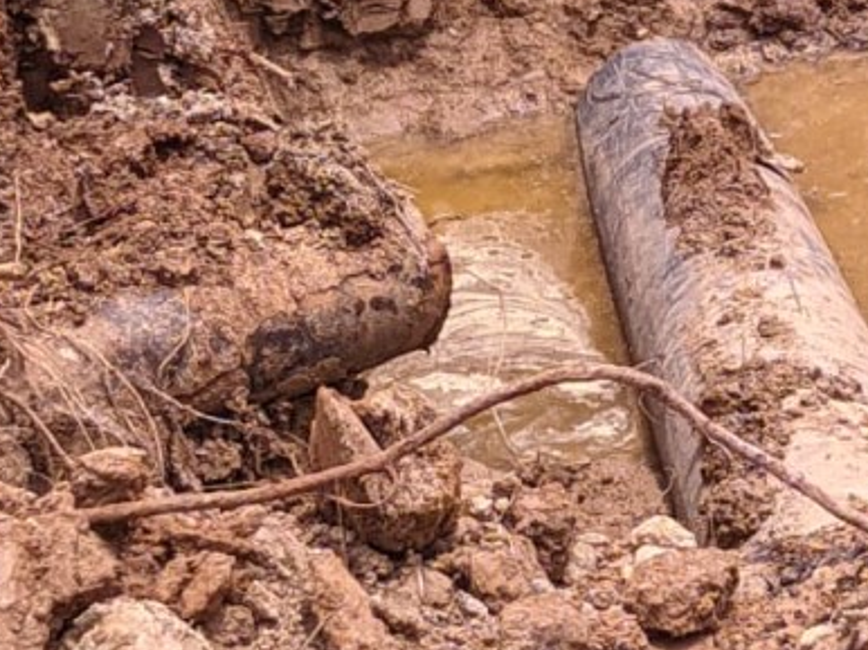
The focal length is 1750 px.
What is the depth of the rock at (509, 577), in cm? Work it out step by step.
Edges: (464, 587), (539, 562)
Actual span: about 17.2 cm
Span in the image = sqrt((539 - 464)^2 + (587 - 562)^2) = 79 px
Distance = focal length * actual span / span in the image = 1750 * 17.2 / 79 = 381.0 cm
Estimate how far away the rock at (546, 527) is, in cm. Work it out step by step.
Edges: (517, 487), (570, 562)
Actual span: about 21.9 cm
Span in the image = sqrt((570 - 517)^2 + (562 - 487)^2) = 92 px
Distance = focal length * actual span / span in the image = 1750 * 21.9 / 92 = 416.6 cm
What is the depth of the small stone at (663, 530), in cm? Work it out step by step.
Edges: (630, 533), (695, 537)
Actual span: about 16.7 cm
Span in the image = sqrt((695 - 630)^2 + (537 - 533)^2) = 65 px
Distance = focal length * actual span / span in the image = 1750 * 16.7 / 65 = 449.6 cm
